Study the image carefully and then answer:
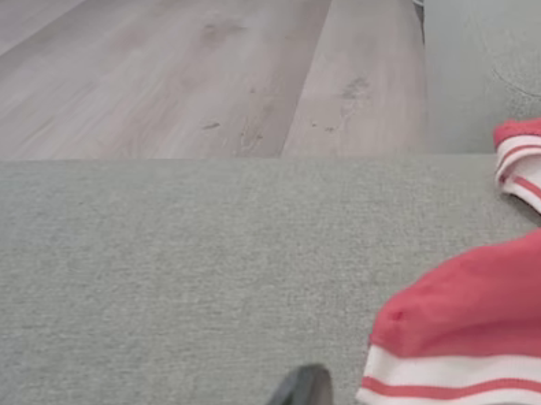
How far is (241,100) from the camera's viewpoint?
1514 mm

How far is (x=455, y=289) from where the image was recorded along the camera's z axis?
0.176 m

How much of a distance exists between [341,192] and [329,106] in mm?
1167

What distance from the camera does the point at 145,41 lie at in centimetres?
191.7

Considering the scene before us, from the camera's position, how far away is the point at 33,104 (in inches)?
61.41

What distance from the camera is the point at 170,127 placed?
1.411 meters

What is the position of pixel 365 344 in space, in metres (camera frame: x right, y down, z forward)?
(0.028, 0.044, 0.207)

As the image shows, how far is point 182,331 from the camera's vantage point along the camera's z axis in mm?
229

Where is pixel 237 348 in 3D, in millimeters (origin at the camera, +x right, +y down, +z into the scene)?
(-10, 46, 216)

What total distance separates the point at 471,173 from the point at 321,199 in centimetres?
7.4

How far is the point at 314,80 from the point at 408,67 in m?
0.239

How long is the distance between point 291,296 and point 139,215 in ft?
0.346

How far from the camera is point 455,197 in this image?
29.6 cm

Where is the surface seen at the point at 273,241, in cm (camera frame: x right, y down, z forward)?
(0.2, 1.6, 27.8)

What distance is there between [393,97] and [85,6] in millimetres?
1125

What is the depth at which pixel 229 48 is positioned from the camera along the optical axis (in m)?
1.839

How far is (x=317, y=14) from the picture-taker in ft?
6.910
